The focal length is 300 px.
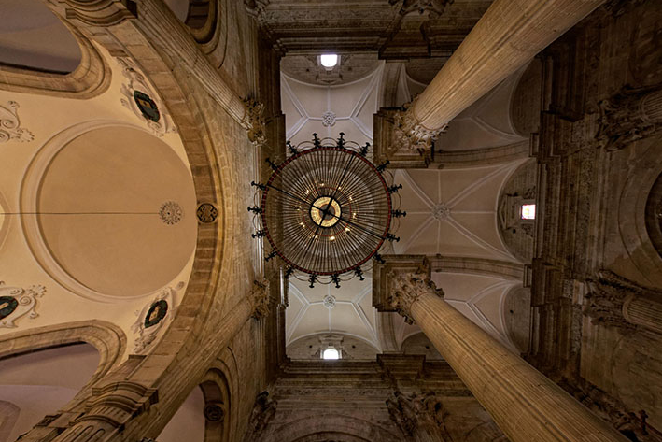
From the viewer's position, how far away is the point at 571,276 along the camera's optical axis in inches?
345

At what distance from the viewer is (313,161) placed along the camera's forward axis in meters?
5.86

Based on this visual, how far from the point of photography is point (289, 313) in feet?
48.7

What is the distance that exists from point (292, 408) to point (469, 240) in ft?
29.7

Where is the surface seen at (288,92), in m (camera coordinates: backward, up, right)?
(-12.24, 5.12, -1.72)

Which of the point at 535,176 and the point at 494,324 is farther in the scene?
the point at 494,324

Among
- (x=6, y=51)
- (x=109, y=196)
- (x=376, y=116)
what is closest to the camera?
(x=6, y=51)

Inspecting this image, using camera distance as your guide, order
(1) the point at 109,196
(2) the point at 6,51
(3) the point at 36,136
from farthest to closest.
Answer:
(1) the point at 109,196 → (3) the point at 36,136 → (2) the point at 6,51

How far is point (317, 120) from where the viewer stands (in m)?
12.9

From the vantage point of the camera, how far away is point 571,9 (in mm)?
4017

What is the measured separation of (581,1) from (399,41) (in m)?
5.44

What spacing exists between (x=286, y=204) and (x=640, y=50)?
8738mm

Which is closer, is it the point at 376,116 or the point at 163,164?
the point at 163,164

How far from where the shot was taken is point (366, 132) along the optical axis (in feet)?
42.5

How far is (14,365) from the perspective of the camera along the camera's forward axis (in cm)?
668

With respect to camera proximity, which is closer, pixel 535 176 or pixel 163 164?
pixel 163 164

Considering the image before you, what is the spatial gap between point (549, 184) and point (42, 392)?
1509 cm

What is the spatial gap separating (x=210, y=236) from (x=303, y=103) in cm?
815

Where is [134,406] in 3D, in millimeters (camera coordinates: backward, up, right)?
(-3608, -2310, -2454)

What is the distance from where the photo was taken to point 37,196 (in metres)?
7.23

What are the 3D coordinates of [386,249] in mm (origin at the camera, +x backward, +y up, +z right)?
(-13261, -1243, 2380)

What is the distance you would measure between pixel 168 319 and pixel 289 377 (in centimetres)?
523

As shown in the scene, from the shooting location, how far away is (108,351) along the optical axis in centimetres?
639
